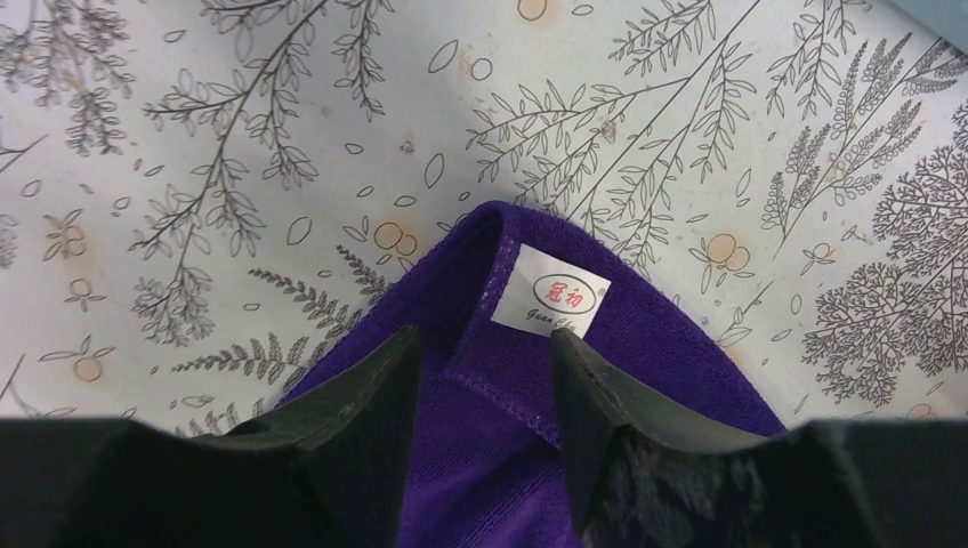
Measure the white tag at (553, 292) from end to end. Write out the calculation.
Real size ≈ 2.6 cm
Endpoints: (536, 334), (566, 262)
Size in the image = √((566 - 536)² + (334 - 262)²) = 78 px
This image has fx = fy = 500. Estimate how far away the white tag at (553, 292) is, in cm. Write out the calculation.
Distance from the camera = focal length · real size / size in the image = 500 · 2.6 / 78 = 16.7 cm
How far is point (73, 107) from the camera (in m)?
0.135
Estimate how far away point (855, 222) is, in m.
0.166
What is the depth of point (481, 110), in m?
0.145
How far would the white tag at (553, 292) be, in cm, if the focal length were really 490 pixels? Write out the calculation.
Distance from the camera = focal length · real size / size in the image = 490 · 2.6 / 78 = 16.3 cm
